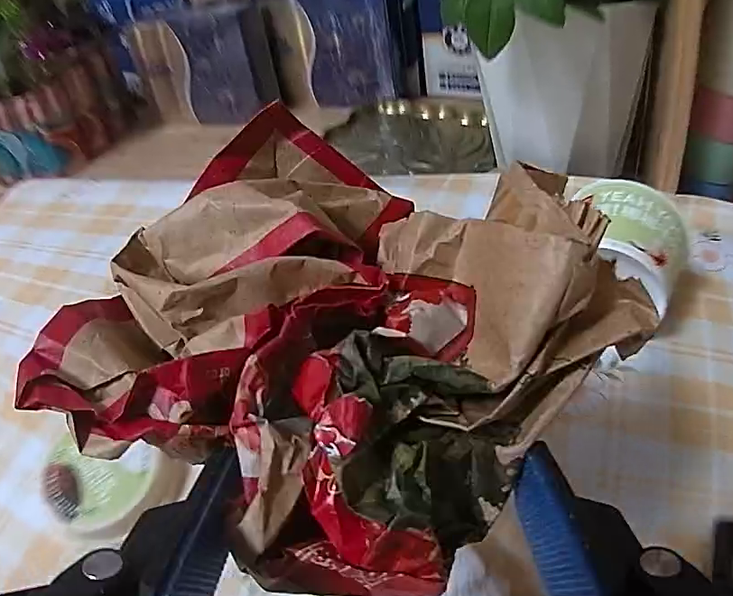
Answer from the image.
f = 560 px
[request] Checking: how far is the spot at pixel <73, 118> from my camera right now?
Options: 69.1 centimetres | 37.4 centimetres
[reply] 69.1 centimetres
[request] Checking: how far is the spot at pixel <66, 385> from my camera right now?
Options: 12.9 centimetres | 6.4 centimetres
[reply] 12.9 centimetres
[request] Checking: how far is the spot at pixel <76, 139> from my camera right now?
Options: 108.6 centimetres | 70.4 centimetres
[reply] 70.4 centimetres
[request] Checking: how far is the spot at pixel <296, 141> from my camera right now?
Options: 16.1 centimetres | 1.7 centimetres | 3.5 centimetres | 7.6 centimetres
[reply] 16.1 centimetres
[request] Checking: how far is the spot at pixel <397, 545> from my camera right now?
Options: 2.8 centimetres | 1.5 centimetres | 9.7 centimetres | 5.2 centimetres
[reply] 9.7 centimetres
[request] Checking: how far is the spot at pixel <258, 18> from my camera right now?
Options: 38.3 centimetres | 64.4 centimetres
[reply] 64.4 centimetres
